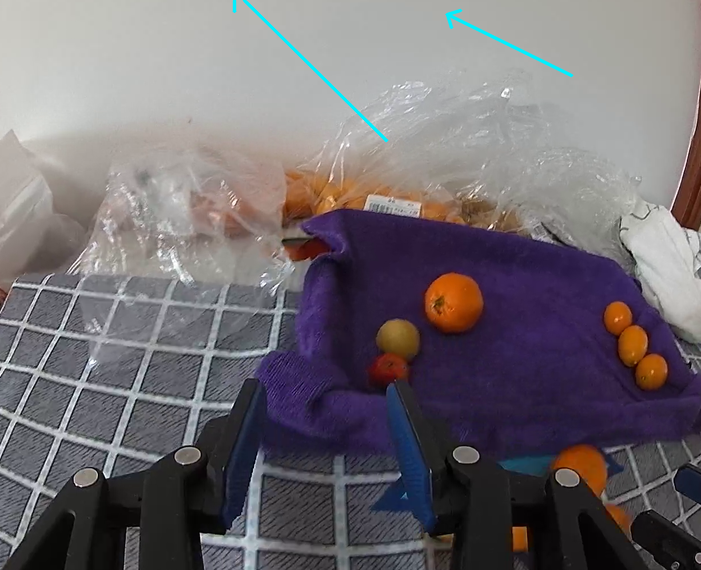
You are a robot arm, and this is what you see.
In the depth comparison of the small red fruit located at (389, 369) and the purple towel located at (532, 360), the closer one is the small red fruit.
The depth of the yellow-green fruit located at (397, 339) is twenty-one centimetres.
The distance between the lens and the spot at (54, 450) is thirteen centimetres.
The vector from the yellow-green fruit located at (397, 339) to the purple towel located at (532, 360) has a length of eleven centimetres.
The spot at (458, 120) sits thirty-six centimetres from the camera.
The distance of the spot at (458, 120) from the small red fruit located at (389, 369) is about thirty-one centimetres.
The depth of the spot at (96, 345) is twenty centimetres.
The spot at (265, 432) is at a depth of sixteen centimetres.
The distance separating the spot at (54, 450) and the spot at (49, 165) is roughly forty-seven centimetres.
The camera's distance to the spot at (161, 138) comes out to thirty-eight centimetres.
